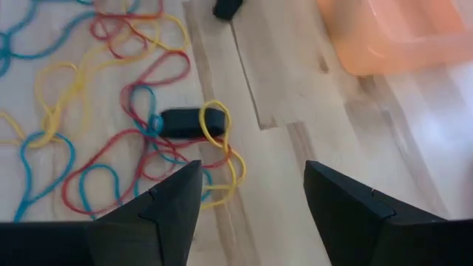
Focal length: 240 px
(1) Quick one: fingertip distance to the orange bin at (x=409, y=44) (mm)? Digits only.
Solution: 176
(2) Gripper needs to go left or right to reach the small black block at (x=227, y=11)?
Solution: left
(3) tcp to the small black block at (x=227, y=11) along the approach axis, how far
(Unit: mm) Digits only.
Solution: 175
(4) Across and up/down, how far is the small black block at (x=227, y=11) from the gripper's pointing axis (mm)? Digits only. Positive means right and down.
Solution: -19, -84
